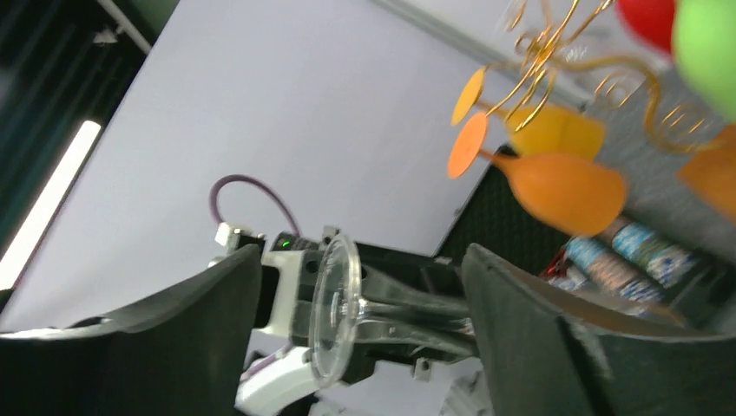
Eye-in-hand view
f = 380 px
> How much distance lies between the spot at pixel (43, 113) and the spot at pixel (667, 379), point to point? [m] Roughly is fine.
2.76 meters.
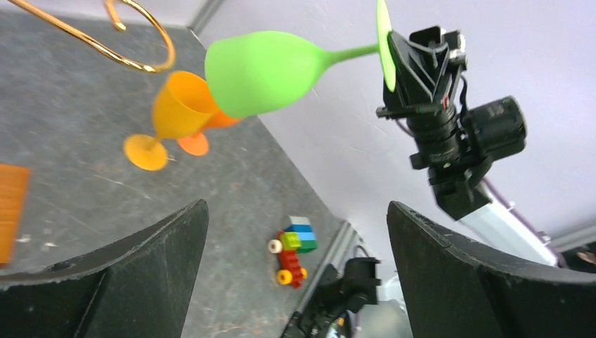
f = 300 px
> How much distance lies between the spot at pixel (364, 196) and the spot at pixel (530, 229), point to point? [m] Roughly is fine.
0.45 meters.
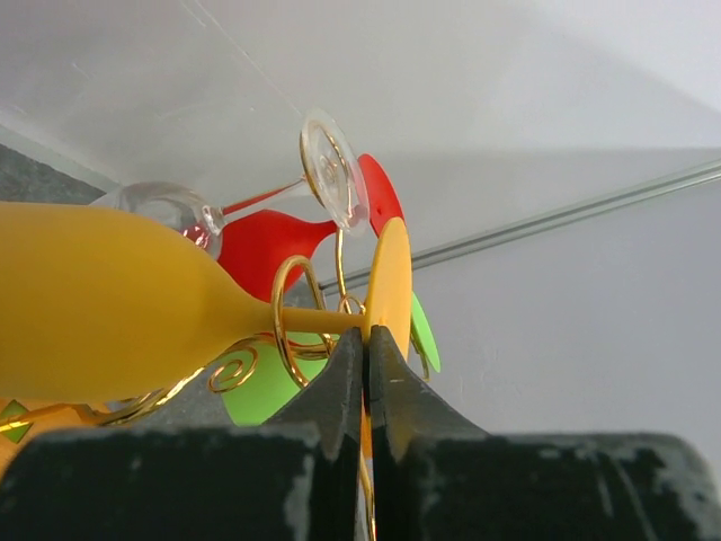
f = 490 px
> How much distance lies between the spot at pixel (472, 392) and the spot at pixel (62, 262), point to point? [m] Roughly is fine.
0.90 meters.
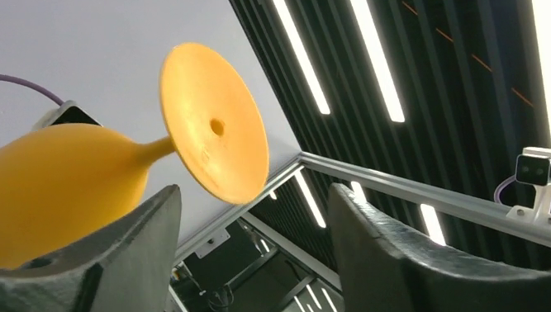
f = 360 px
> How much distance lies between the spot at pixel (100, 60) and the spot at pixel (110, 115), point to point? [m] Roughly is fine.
0.12 meters.
